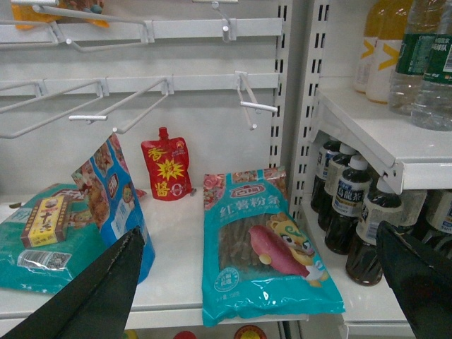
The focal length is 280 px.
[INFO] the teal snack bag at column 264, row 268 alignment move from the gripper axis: Right: 43 mm, then down: 274 mm.
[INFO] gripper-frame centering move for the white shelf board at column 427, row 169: Right: 207 mm, then down: 80 mm.
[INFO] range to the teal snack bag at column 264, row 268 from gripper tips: 358 mm.
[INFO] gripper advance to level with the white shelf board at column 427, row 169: 192 mm.
